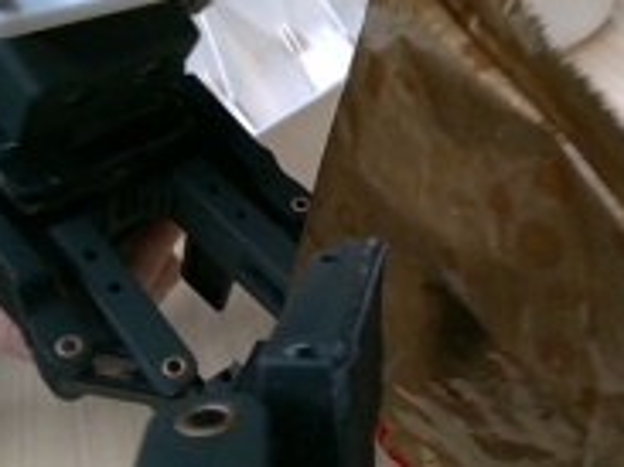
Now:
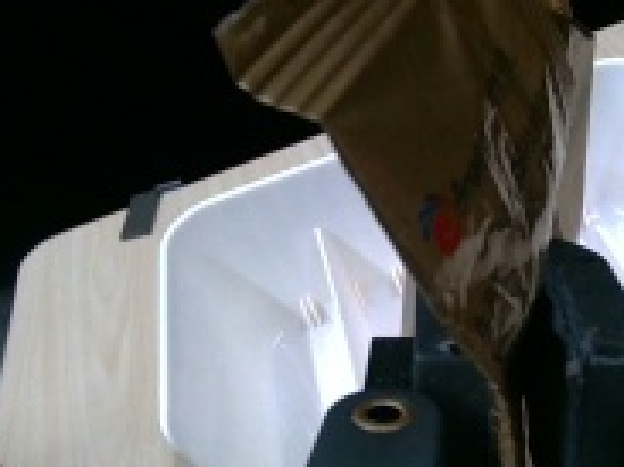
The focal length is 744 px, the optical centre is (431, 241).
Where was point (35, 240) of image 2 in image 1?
hidden
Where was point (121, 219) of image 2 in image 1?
hidden
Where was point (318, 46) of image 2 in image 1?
moved
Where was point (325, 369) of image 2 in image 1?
hidden
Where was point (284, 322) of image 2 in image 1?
hidden
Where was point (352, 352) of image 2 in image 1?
[252, 107]
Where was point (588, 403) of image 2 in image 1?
on the gripper
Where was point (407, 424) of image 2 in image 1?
on the gripper
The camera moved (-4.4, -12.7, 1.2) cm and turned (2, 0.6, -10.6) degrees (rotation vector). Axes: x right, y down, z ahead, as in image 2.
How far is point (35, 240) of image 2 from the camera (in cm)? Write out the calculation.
Match in image 1: hidden, so can't triangulate
Depth ≈ 123.5 cm
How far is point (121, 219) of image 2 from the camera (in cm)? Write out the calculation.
Match in image 1: hidden, so can't triangulate
Depth ≈ 51.2 cm
